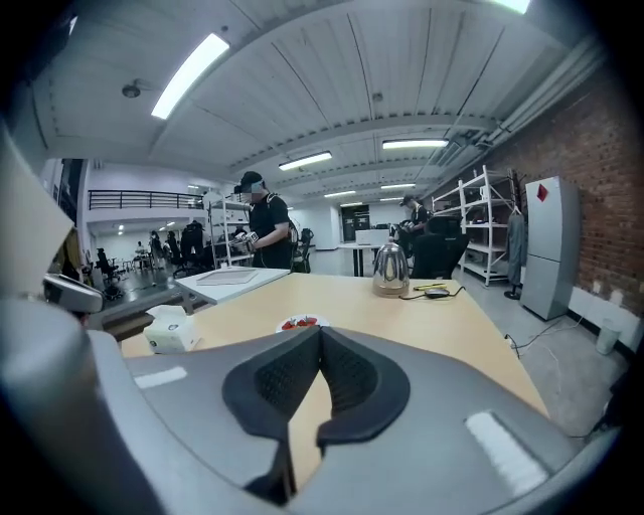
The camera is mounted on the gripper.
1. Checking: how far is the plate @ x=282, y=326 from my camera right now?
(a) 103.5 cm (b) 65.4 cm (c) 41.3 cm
c
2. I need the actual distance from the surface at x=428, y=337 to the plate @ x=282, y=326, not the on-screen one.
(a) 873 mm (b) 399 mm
b
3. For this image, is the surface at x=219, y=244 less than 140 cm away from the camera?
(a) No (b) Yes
a
